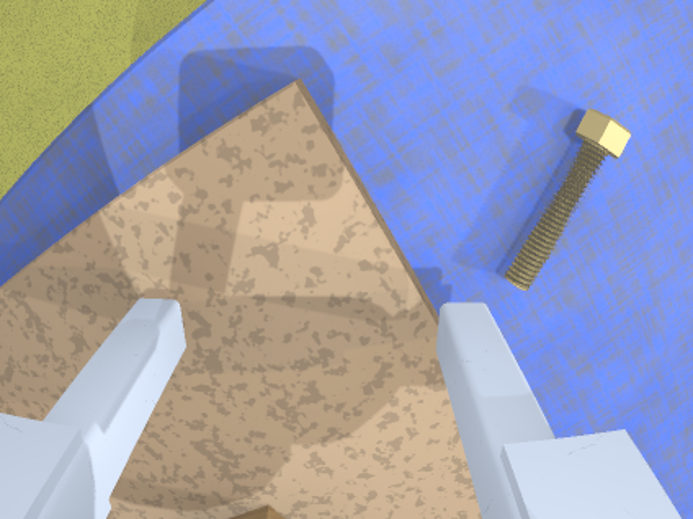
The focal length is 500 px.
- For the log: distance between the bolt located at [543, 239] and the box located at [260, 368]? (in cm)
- 9.5 centimeters.
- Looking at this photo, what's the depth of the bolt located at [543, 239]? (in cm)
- 14.6 centimeters.
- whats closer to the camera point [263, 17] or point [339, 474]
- Point [263, 17].
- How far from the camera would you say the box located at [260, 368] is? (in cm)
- 14.4 centimeters.
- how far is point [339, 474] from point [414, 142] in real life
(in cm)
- 11.4 centimeters.
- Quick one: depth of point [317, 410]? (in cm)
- 15.1 centimeters.
